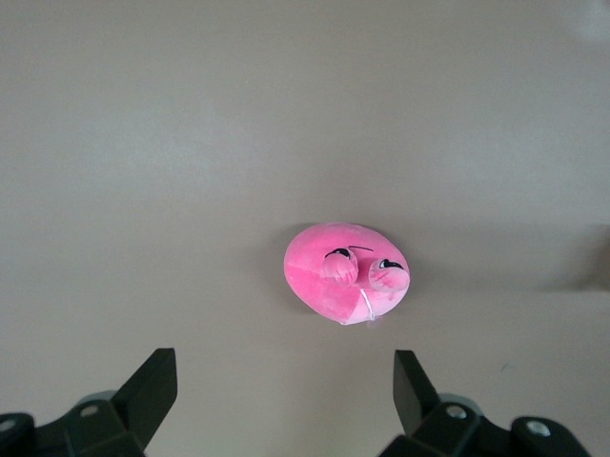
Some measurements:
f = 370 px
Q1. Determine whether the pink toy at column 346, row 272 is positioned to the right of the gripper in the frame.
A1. Yep

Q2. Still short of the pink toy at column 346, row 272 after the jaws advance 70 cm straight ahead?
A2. Nope

